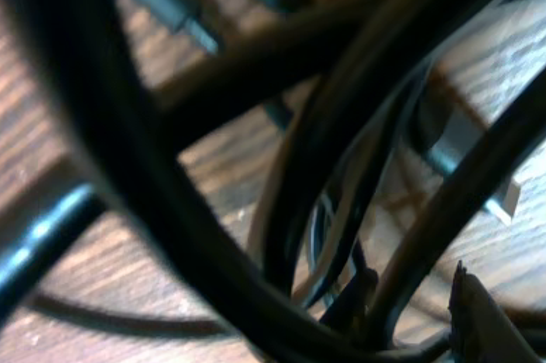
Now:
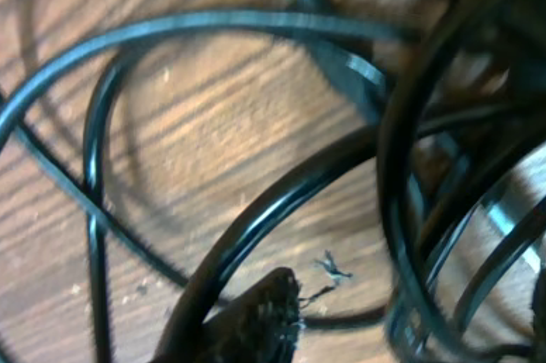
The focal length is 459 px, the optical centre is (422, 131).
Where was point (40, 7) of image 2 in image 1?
out of view
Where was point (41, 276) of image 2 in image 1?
out of view
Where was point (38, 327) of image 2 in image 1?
out of view
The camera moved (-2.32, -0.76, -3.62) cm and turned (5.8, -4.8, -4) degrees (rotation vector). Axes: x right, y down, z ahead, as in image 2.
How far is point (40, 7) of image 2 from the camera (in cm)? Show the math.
In image 1: out of view, so can't triangulate
Depth ≈ 11.4 cm
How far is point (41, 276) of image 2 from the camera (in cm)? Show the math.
In image 1: out of view, so can't triangulate
Depth ≈ 17.2 cm
